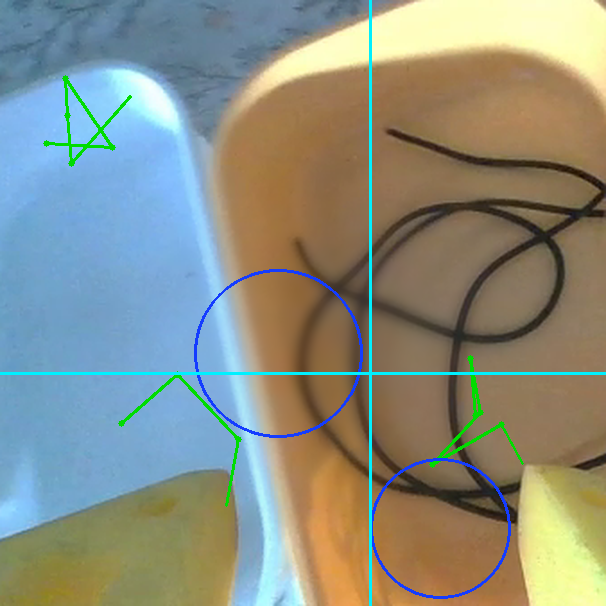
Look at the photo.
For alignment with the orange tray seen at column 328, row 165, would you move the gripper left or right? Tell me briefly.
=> I'd say left.
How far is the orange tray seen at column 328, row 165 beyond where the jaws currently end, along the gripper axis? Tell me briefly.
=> Around 0.235 meters forward.
